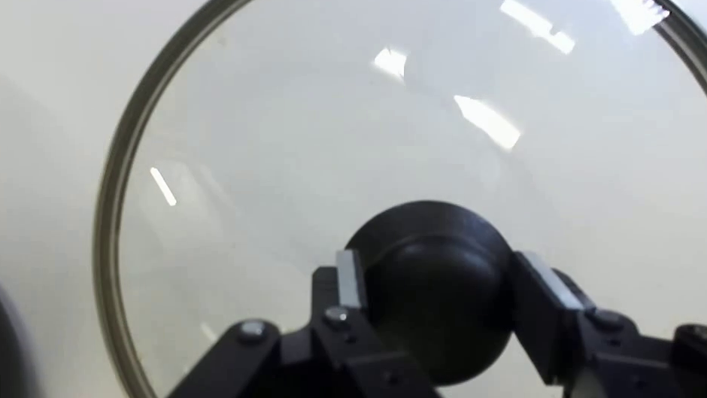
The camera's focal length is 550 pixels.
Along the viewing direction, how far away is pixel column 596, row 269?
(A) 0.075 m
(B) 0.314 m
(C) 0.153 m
(B)
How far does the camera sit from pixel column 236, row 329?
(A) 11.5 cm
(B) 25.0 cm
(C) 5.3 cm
(A)
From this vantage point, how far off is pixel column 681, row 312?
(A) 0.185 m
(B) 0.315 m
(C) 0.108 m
(B)
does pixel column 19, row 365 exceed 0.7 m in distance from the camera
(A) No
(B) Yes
(A)
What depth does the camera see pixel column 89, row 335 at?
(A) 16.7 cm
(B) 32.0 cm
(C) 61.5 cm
(B)
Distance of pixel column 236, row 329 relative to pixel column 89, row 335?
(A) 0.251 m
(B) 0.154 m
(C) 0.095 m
(A)
